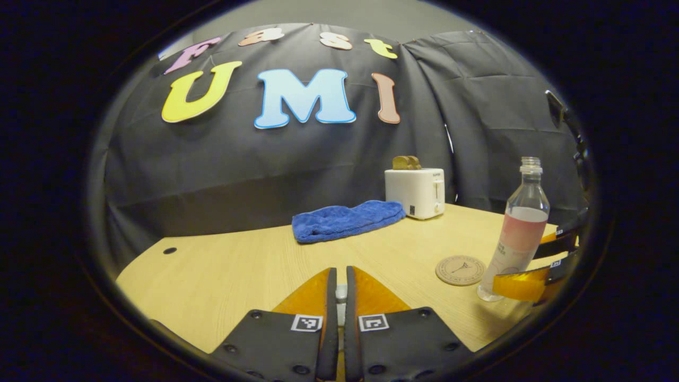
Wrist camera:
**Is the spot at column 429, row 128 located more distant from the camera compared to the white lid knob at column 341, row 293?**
Yes

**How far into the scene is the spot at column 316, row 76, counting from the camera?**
From where the picture was taken, the spot at column 316, row 76 is about 52.4 cm away.

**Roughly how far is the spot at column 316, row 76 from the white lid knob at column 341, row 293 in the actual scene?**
The distance from the spot at column 316, row 76 to the white lid knob at column 341, row 293 is 77.7 cm.

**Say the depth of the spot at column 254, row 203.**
In camera coordinates, the spot at column 254, row 203 has a depth of 52.3 cm.

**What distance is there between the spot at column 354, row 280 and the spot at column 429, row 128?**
The spot at column 429, row 128 lies at a distance from the spot at column 354, row 280 of about 92.8 cm.

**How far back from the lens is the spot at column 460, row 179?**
Seen from the camera, the spot at column 460, row 179 lies at a depth of 71.3 cm.

